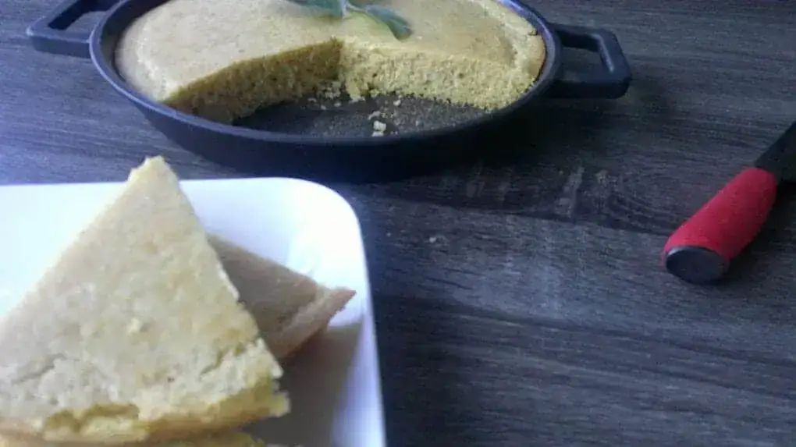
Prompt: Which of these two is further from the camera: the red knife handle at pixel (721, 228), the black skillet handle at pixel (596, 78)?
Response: black skillet handle

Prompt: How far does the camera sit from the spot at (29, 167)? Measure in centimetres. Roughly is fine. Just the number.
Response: 71

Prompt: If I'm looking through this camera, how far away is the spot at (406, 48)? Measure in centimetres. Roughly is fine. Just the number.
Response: 82

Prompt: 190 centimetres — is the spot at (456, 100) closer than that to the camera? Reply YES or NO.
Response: YES.

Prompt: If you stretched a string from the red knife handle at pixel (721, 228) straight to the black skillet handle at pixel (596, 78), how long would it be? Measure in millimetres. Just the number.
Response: 151

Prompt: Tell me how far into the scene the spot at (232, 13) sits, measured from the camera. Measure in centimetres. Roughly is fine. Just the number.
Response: 84

